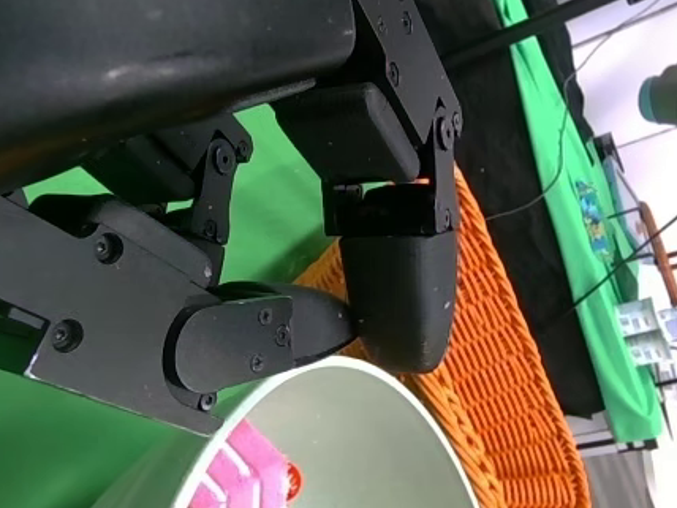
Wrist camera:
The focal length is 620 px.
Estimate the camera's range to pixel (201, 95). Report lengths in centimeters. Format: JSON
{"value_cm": 6.8}

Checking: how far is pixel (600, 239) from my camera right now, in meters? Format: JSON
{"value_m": 0.984}

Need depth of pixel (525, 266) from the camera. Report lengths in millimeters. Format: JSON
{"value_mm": 938}

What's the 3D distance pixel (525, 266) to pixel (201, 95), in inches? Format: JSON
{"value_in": 36.2}

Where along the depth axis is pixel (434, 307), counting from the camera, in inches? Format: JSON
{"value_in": 5.4}

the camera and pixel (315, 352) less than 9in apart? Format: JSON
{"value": true}

